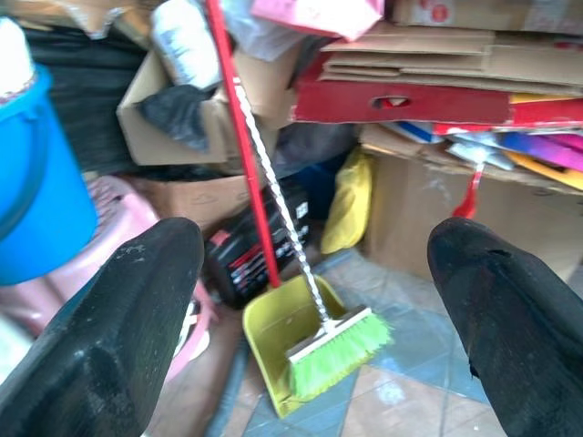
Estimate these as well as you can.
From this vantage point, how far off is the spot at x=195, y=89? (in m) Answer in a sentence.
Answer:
The range from the camera to the spot at x=195, y=89 is 0.657 m.
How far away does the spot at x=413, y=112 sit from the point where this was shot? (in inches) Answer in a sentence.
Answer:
The camera is separated from the spot at x=413, y=112 by 18.8 in.
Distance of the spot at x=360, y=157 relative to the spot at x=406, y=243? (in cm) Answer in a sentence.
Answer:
The vector from the spot at x=406, y=243 to the spot at x=360, y=157 has a length of 23.3 cm.
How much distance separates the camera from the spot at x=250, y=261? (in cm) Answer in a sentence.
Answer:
From the lens, the spot at x=250, y=261 is about 86.6 cm away.
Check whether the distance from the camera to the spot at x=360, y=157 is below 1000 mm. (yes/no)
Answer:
yes
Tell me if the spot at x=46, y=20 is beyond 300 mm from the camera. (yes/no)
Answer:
yes
